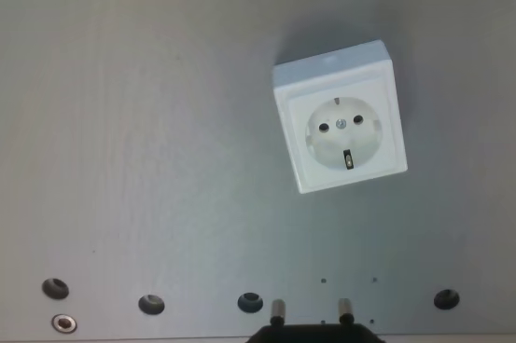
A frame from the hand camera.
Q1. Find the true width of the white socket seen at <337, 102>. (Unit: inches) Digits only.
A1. 2.3

